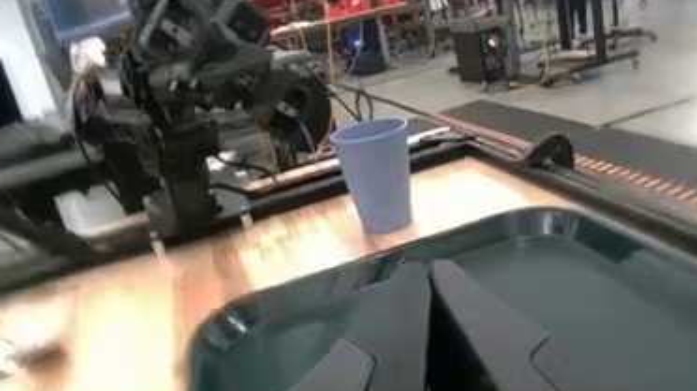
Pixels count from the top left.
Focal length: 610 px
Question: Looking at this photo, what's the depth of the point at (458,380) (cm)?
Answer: The camera is 7.8 centimeters from the point at (458,380).

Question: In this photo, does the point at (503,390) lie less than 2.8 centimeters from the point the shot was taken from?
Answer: No

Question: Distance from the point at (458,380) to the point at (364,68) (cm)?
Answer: They're about 506.0 centimeters apart.

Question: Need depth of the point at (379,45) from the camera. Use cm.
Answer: 498.3 centimeters.

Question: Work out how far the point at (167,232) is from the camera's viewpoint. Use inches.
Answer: It's 29.0 inches away.

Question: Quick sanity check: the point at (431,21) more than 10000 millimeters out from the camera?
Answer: No

